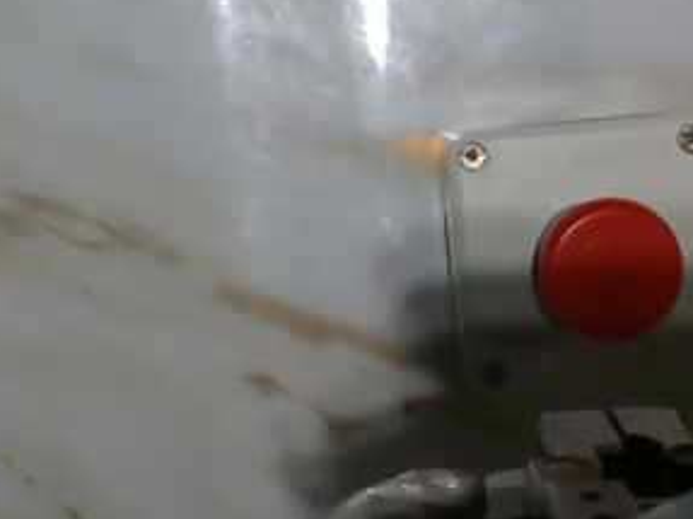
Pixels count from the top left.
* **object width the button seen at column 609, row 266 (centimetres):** 3.6
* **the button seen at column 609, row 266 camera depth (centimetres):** 26.5
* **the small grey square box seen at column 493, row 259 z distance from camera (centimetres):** 29.0
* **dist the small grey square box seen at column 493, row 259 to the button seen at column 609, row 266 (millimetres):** 36
